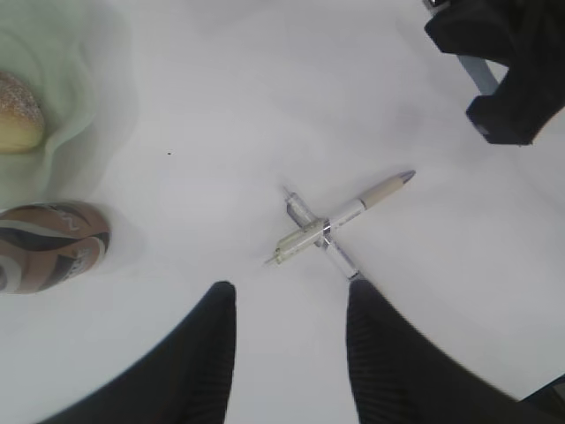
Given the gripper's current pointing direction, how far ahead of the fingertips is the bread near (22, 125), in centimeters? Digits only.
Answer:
21
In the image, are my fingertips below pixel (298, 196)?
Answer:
yes
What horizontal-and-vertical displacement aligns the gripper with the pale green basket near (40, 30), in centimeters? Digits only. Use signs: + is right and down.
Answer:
-20, -7
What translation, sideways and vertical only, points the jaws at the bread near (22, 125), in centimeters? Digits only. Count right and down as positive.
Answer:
-19, -1
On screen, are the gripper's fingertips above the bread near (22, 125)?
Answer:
no
